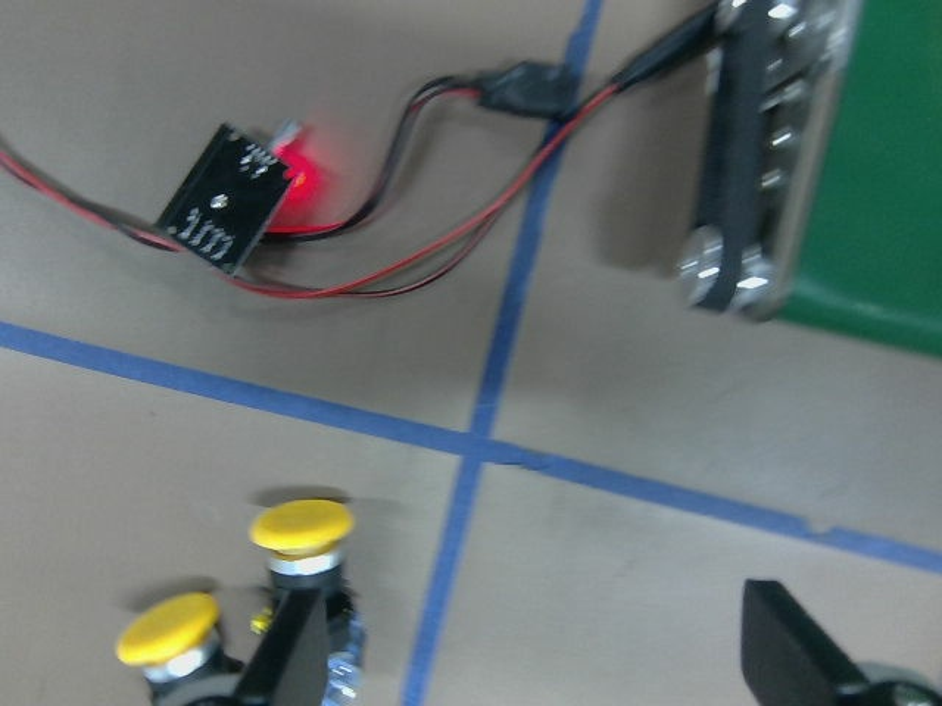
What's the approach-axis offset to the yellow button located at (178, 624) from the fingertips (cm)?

9.8 centimeters.

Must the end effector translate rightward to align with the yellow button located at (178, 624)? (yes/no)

No.

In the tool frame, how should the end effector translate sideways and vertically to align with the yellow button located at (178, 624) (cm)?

Left by 12.9 centimeters, then down by 5.9 centimeters.

